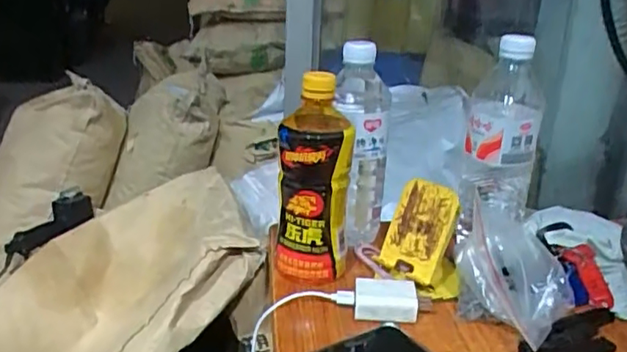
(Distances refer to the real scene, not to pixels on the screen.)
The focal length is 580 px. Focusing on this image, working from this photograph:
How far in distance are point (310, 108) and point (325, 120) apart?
0.03m

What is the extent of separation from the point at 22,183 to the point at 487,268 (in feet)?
3.84

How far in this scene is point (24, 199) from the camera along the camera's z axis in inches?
51.11

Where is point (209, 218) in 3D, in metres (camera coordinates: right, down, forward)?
(-0.133, 0.054, 0.745)

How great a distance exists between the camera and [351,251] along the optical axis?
60.4 cm

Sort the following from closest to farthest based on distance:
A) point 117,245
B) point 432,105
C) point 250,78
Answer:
point 117,245 → point 432,105 → point 250,78

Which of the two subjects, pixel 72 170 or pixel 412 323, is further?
pixel 72 170

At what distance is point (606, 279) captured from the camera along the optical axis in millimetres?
528

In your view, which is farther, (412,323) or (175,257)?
(175,257)

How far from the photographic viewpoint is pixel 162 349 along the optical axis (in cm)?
62.6

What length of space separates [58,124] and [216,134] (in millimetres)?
369

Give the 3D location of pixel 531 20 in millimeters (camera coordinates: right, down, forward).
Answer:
(588, -418, 1563)

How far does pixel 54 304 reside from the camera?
0.73 m

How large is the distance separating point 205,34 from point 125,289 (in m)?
1.27

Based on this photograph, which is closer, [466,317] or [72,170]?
[466,317]

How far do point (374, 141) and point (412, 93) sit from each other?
21.83 inches

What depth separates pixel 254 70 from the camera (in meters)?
1.82

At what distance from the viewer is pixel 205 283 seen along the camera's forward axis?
0.66 meters

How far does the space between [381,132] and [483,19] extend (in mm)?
1026

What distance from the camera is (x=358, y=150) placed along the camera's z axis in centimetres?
57.1

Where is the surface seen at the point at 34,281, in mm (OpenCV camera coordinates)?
(-352, 134, 733)

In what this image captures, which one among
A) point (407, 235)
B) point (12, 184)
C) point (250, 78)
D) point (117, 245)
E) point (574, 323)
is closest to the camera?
point (574, 323)

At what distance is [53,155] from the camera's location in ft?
4.43
